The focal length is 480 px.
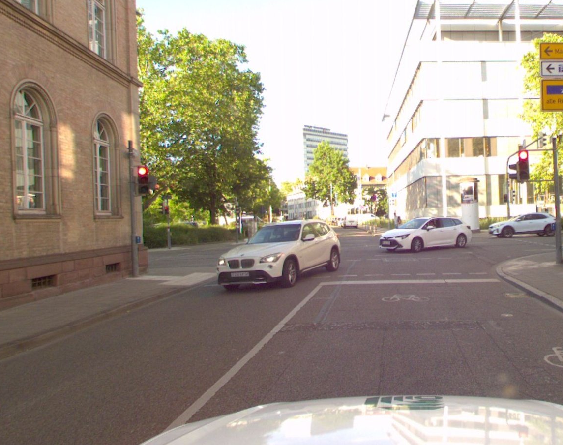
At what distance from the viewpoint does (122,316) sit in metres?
9.86

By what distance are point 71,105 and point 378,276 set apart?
853 cm

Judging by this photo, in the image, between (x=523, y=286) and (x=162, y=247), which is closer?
(x=523, y=286)

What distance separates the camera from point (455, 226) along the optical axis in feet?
65.0

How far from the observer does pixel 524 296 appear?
8.22 metres

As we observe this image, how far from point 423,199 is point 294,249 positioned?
38392 millimetres

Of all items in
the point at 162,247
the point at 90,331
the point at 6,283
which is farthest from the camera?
the point at 162,247

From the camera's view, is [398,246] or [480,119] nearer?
[398,246]

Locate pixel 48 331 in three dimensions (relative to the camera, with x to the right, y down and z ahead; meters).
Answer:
(-3.34, 1.63, 8.34)

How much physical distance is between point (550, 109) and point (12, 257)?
11738mm

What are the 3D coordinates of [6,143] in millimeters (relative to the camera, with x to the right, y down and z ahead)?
(-5078, -1527, 10857)

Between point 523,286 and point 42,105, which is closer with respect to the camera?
point 523,286

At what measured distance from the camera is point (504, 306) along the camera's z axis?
7453 mm

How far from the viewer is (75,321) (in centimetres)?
898

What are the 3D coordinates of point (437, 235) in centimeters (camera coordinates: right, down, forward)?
(667, 54, 1927)

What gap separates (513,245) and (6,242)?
1787 centimetres

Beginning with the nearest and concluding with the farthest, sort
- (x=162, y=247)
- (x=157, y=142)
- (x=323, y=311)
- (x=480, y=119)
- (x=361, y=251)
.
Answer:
(x=323, y=311) → (x=361, y=251) → (x=162, y=247) → (x=157, y=142) → (x=480, y=119)

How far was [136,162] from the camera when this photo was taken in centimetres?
1634

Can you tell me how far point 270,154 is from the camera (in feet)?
219

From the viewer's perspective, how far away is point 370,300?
8.65 metres

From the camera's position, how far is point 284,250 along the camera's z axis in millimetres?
11505

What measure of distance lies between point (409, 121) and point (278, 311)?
5153cm

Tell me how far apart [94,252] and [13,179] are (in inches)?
130
